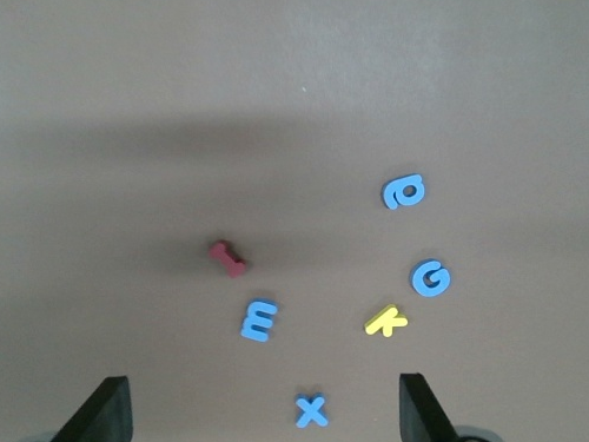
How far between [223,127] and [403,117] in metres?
0.146

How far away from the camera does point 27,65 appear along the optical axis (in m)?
0.350

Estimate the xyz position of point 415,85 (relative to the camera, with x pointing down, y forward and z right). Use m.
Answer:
(-0.108, 0.360, 0.096)

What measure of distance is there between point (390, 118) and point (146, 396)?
0.335 metres

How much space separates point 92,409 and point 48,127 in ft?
0.997

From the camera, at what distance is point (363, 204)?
1.263ft

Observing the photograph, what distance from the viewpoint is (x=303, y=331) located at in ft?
1.361

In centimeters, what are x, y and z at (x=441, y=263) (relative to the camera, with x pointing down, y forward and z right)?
(3.7, 39.5, 12.7)

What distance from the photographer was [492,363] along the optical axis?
0.425 meters

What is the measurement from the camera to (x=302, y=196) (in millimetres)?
382

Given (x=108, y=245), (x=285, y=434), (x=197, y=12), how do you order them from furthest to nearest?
(x=285, y=434), (x=108, y=245), (x=197, y=12)

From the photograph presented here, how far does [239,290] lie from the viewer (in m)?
0.403

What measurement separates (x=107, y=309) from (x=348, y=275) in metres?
0.215

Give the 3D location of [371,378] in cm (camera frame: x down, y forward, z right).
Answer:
(14.8, 42.8, 7.2)

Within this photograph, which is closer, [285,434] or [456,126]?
[456,126]

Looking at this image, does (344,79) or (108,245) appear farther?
(108,245)

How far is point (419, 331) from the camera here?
416 mm

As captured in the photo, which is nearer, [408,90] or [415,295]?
[408,90]

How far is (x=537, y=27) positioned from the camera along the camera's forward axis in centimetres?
34.8

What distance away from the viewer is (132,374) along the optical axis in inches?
16.63

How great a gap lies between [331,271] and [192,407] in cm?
18.8

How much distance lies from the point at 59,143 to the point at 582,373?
51.1 cm

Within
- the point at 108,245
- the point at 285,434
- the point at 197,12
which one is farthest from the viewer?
the point at 285,434
